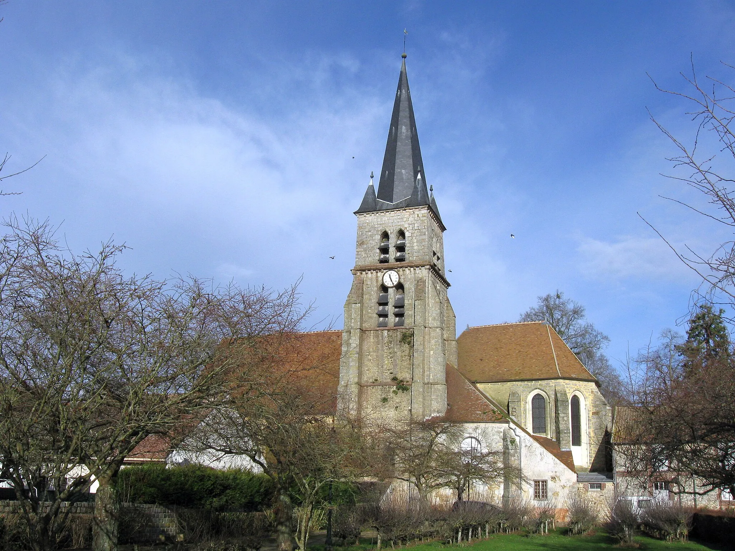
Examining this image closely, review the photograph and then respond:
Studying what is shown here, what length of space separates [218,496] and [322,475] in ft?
30.3

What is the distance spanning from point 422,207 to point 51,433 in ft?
86.8

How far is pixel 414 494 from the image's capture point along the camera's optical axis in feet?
77.5

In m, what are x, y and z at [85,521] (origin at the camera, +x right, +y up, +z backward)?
(-6.38, -5.56, -14.31)

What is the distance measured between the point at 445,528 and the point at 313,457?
8350 millimetres

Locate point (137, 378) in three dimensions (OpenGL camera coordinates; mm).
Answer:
(-3008, -1354, -8290)

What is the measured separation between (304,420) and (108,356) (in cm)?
595

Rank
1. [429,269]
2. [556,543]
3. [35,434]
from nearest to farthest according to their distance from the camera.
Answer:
[35,434], [556,543], [429,269]

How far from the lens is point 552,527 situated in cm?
2448

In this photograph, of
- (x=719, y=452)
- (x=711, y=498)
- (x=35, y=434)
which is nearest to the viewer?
(x=35, y=434)

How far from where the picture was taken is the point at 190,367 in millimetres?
7958

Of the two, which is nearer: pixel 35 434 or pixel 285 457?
pixel 35 434

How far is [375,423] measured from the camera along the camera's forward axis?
1075 inches

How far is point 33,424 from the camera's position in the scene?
6369 millimetres

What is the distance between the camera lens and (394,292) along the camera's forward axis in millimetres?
30703

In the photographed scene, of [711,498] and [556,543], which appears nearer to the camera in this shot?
[556,543]

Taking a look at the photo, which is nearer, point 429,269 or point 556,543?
point 556,543

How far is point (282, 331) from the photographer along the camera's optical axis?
590 inches

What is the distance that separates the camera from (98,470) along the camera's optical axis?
674cm

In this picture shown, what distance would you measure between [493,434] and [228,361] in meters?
21.5

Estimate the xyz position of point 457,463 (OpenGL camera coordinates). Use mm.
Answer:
(3365, -7040, -23735)

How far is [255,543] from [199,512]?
2917 millimetres

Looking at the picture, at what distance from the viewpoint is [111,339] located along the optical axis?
8.72 metres
